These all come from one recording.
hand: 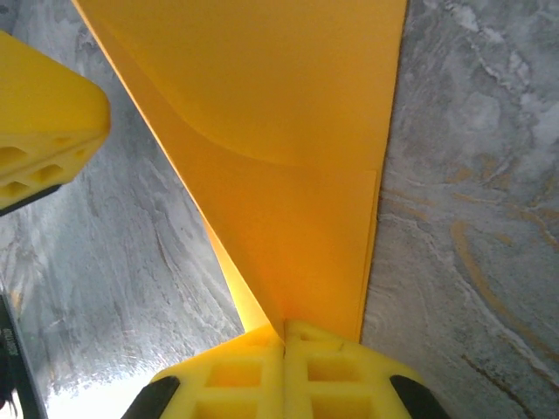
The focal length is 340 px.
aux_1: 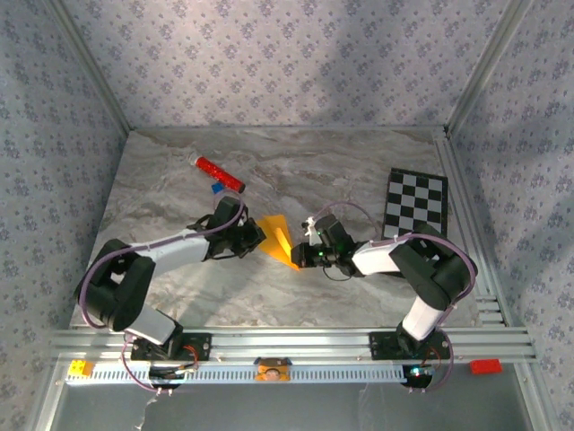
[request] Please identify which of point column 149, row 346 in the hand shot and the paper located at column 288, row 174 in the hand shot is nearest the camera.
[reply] The paper located at column 288, row 174 in the hand shot.
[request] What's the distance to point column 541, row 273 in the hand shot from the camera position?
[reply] 2.6 inches.
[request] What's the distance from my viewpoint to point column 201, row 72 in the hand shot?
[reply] 5.1 inches.
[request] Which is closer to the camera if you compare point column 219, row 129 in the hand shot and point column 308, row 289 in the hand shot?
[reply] Point column 308, row 289 in the hand shot.
